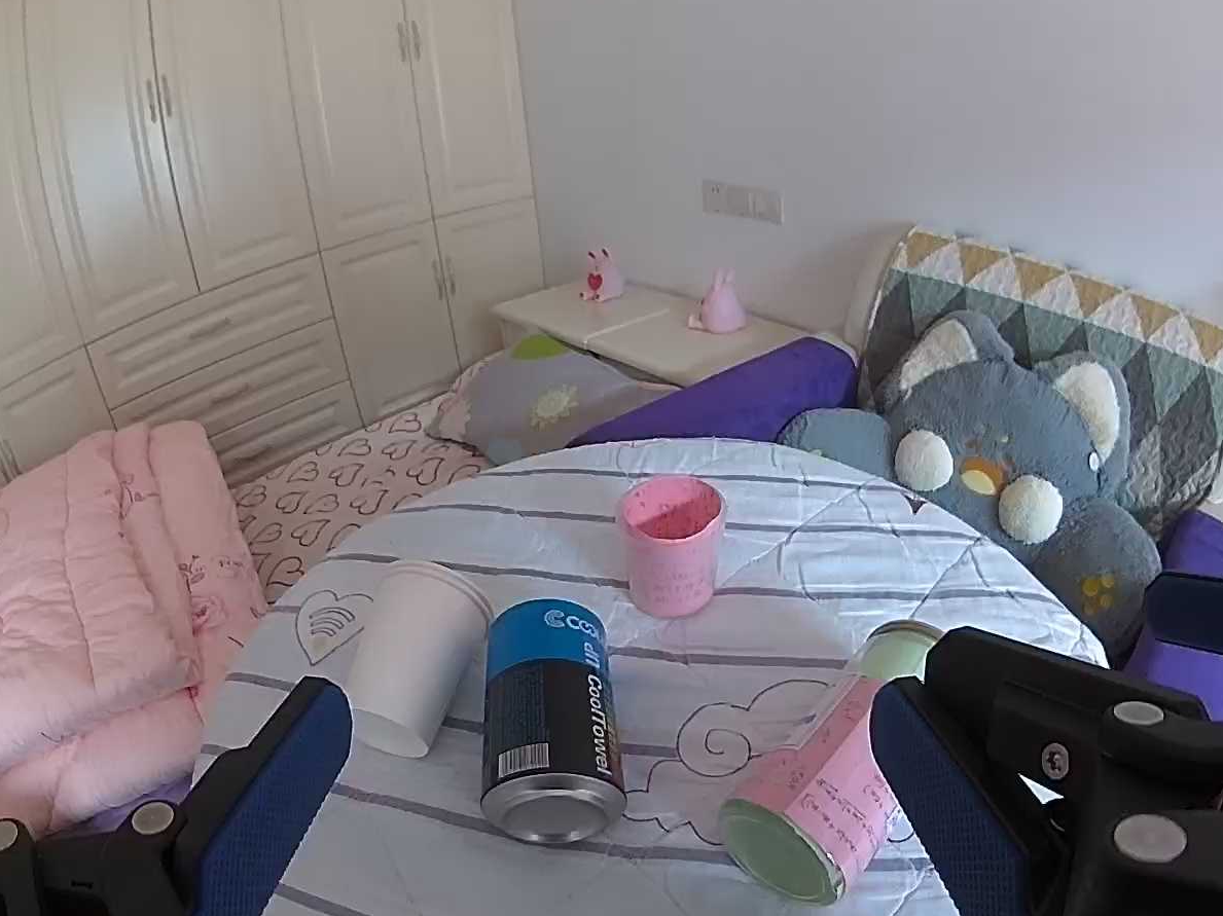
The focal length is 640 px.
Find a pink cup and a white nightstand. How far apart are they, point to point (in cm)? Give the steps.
Pink cup: pixel (669, 521), depth: about 40.6 cm
White nightstand: pixel (640, 331), depth: about 152.5 cm
Difference in the image plane: about 43.3 cm
Depth difference = 152.5 - 40.6 = 111.9 cm
Total distance = sqrt(difference in the image plane^2 + depth difference^2) = sqrt(43.3^2 + 111.9^2) = 120.0 cm
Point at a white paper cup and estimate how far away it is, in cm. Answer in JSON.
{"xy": [428, 623], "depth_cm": 32.1}
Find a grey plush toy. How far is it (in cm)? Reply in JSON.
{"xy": [1022, 451], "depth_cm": 74.0}
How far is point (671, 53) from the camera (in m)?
1.35
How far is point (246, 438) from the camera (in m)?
1.78
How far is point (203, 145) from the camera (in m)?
1.34
